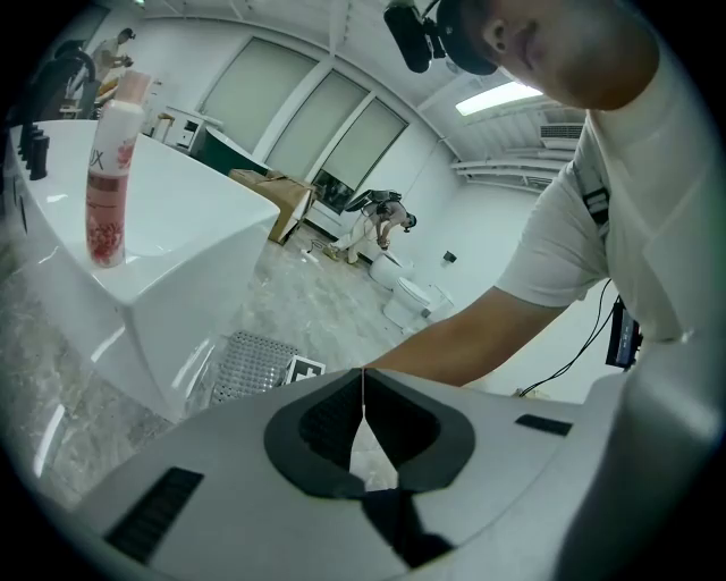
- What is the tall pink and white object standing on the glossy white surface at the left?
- It is a cylindrical bottle or can with a floral design.
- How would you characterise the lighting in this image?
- Bright, cool indoor lighting.
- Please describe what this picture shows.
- A fisheye view from a gripper shows a bright bathroom-like room with a person in a white shirt close to the camera, other people working in the background, toilets along the wall and a large glossy white fixture at the left.
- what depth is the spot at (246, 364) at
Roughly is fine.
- Around 0.6 m
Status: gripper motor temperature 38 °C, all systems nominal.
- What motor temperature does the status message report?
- 38 °C.
